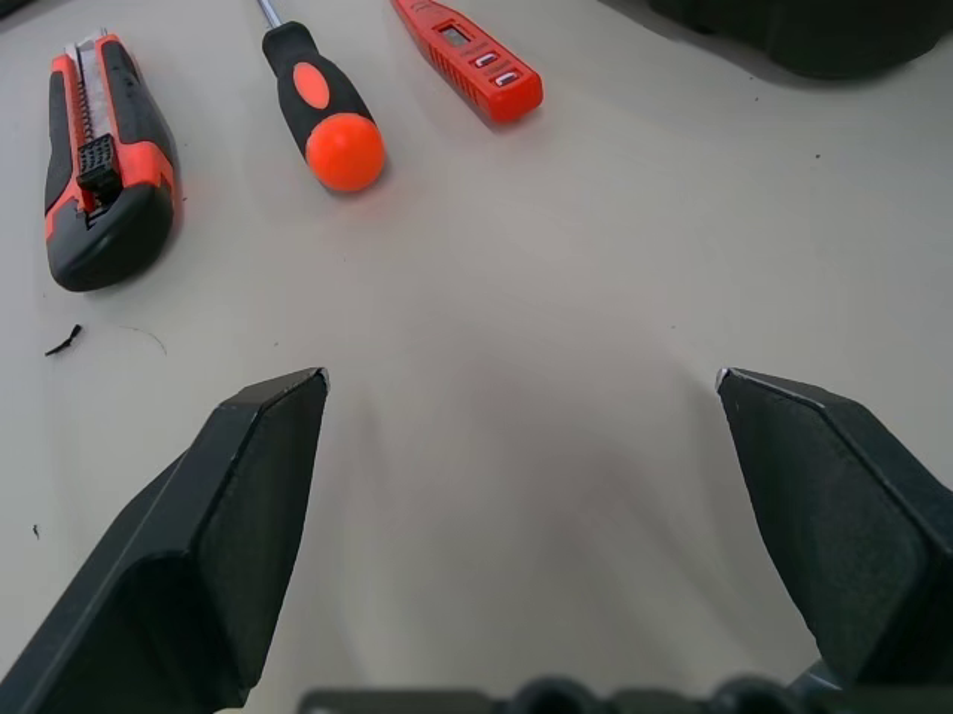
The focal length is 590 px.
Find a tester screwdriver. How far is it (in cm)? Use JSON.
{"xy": [338, 140], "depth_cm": 15.7}
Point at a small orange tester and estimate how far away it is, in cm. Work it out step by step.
Location: (501, 85)
Edges: (445, 78), (482, 31)
Size in the image = √((482 - 445)² + (78 - 31)²) = 60 px
Physical size ≈ 1.8 cm
Distance = focal length · physical size / size in the image = 590 · 1.8 / 60 = 17.7 cm
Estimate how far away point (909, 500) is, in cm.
6.1
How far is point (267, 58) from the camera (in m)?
0.199
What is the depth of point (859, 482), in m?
0.067
